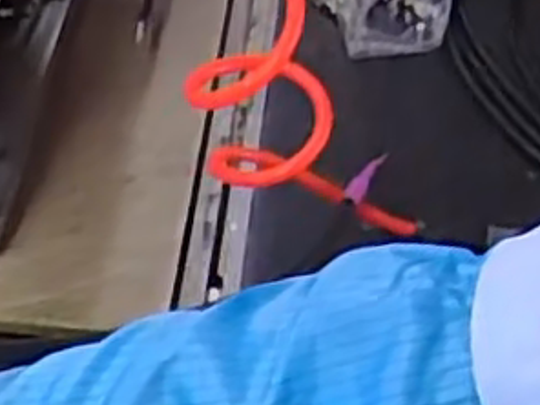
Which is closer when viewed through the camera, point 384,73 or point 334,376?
point 334,376

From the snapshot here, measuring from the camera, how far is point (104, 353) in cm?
41.8

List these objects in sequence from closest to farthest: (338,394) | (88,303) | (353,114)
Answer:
1. (338,394)
2. (88,303)
3. (353,114)

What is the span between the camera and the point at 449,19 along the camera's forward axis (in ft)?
2.83

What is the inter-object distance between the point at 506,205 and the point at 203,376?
0.37m

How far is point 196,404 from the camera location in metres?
0.39

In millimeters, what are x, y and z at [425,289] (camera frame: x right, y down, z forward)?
(51, 28, 380)

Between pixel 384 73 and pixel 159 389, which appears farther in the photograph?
pixel 384 73

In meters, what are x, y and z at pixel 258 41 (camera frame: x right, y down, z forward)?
(-0.009, -0.126, 0.887)

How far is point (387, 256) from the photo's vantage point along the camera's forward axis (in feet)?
1.30

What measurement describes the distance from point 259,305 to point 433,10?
0.51 m

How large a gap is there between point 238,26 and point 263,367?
0.52 m

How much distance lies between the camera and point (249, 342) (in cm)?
39.8

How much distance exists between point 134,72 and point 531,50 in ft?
1.01

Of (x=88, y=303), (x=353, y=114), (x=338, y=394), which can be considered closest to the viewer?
(x=338, y=394)

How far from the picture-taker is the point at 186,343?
397 millimetres

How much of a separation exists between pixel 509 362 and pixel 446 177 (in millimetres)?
386

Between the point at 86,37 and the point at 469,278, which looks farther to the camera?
the point at 86,37

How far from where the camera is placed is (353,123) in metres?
0.77

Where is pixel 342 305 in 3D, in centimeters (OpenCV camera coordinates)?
(2.4, 3.5, 38.8)

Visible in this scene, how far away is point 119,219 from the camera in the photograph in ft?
2.41

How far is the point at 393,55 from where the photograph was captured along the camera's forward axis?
84.8 centimetres

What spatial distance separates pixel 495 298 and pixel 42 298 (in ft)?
1.23
